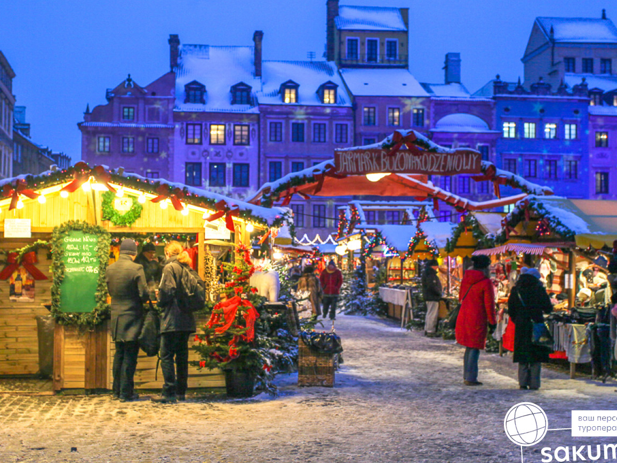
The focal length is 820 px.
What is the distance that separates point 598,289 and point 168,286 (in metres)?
7.19

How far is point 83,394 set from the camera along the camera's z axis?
9.97m

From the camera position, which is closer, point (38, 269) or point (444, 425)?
point (444, 425)

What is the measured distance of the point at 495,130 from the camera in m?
52.8

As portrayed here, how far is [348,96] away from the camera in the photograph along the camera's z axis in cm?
5341

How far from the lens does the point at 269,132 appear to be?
52.0 meters

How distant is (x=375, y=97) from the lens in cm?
5249

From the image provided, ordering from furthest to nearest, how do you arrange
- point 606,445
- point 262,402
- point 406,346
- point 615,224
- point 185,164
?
point 185,164, point 406,346, point 615,224, point 262,402, point 606,445

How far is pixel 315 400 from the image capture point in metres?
9.82

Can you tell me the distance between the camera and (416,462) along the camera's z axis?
665 centimetres

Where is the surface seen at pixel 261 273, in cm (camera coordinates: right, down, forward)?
(-71, 63, 1250)

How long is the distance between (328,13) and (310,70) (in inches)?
204

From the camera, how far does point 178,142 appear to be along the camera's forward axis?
50765 mm

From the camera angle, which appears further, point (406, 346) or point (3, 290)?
point (406, 346)

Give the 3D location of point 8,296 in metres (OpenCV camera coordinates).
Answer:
(-4.15, 0.90, 11.23)

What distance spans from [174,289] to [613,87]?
5357cm

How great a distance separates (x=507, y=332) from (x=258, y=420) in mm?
6184

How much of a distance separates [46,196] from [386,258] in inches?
833

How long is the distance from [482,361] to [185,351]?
639 centimetres

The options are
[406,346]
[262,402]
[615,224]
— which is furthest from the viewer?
[406,346]

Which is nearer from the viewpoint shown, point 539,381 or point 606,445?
point 606,445

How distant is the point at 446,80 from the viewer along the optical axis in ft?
193

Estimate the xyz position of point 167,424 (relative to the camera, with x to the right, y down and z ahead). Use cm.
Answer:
(-141, 192, 818)
